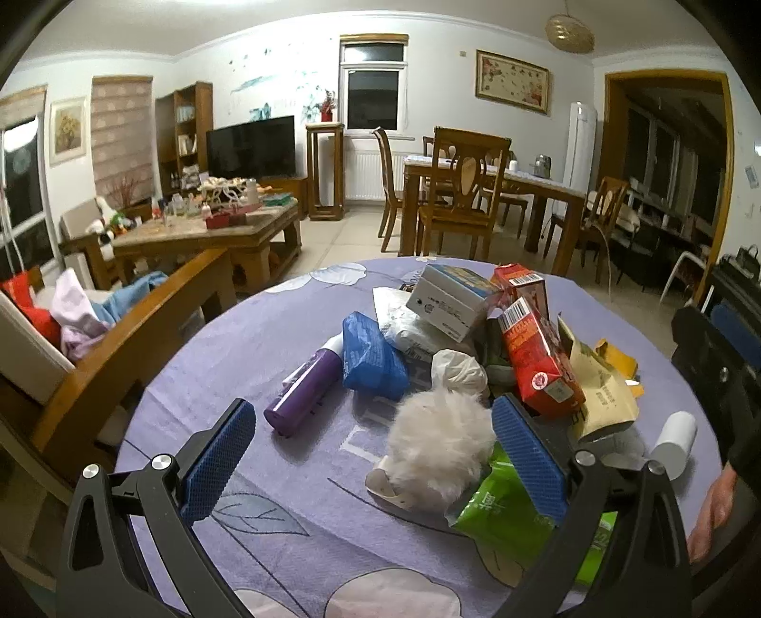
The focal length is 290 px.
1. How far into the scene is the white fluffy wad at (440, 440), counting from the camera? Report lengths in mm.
133 mm.
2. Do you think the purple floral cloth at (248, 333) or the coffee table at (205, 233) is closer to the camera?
The purple floral cloth.
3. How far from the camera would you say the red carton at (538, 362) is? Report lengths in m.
0.176 m.
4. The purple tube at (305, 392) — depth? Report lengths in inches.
8.0 in.
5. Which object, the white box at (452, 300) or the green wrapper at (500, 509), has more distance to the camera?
The white box.
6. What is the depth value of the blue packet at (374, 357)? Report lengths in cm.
21.1 cm.
